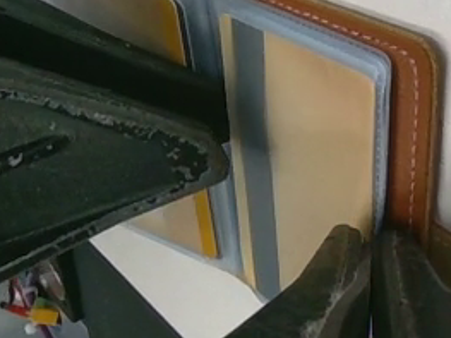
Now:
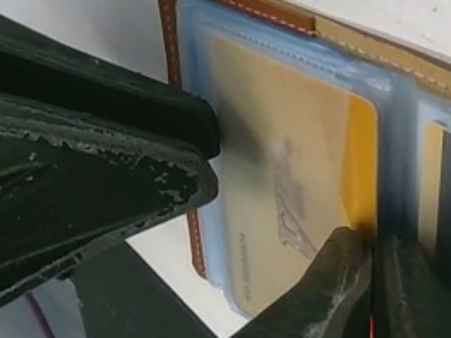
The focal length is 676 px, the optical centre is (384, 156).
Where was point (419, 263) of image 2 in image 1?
on the gripper
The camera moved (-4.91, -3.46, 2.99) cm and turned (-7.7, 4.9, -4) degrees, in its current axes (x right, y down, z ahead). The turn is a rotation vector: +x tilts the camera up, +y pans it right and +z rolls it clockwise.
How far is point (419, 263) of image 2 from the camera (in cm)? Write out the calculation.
Match in image 1: it moves with the camera, so can't triangulate
Estimated depth ~ 11.6 cm
